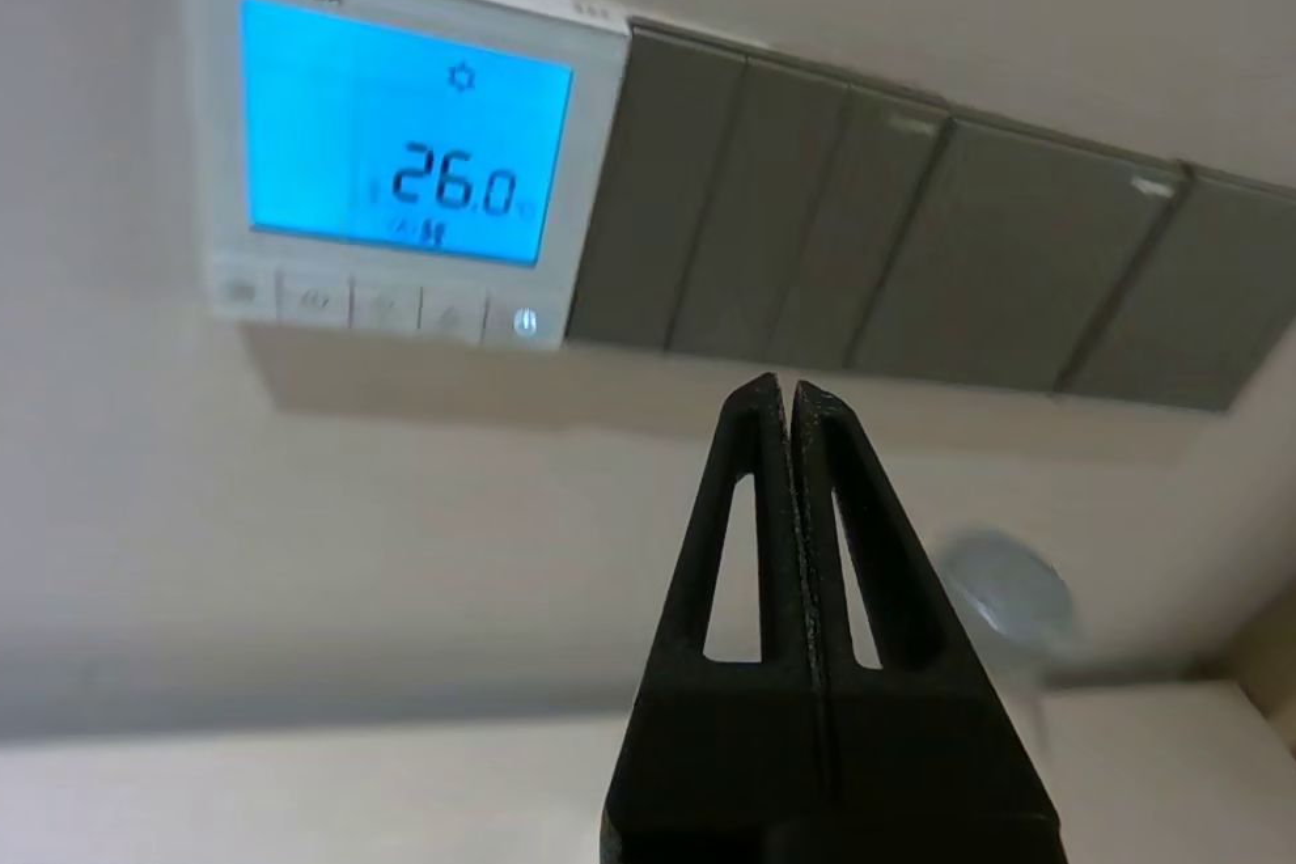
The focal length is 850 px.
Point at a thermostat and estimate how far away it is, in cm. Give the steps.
Position in the image: (405, 80)
Edges: (195, 122), (600, 165)
Span in the image = √((600 − 195)² + (165 − 122)²) = 407 px
Physical span ≈ 8.6 cm
Depth = focal length × physical span ÷ span in the image = 850 × 8.6 ÷ 407 = 18.0 cm
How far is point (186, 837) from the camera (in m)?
0.277
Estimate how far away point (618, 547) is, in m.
0.318
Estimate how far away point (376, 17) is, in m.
0.172
